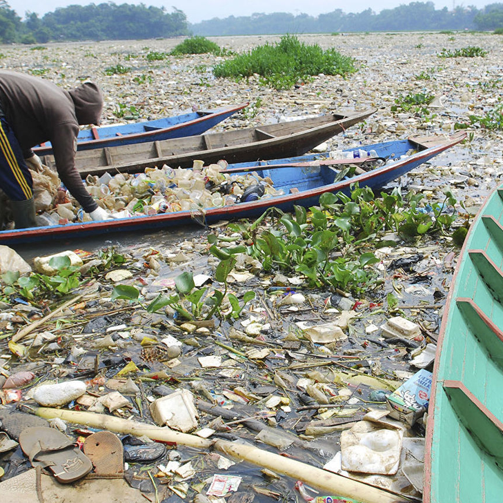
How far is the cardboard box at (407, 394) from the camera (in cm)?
271.7
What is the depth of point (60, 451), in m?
2.37
